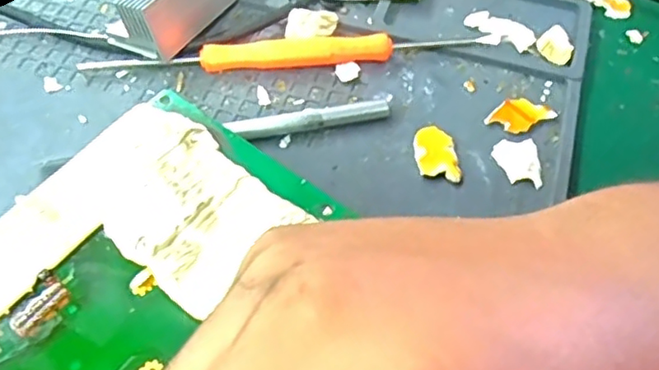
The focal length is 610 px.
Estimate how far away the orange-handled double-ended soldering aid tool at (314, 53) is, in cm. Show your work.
Edge pixels: (77, 66), (499, 40)
Actual span across the line of sight ~ 17.5 cm
Apparent span = sqrt((499 - 77)**2 + (66 - 40)**2) = 423 px
Distance = focal length * actual span / apparent span = 610 * 17.5 / 423 = 25.2 cm
